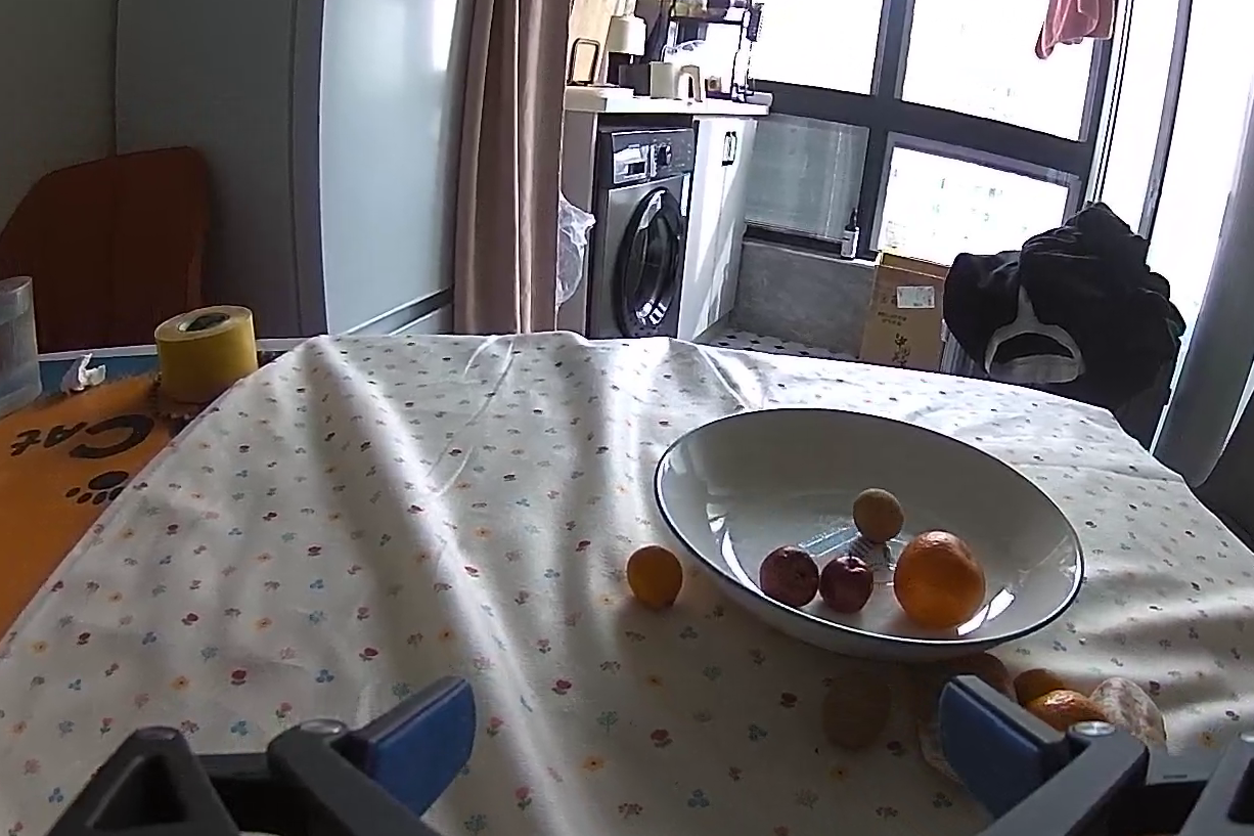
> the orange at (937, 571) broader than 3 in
Nope
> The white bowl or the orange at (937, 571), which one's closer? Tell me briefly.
The orange, by the look of it.
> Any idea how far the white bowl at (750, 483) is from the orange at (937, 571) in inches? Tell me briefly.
About 4.9 in.
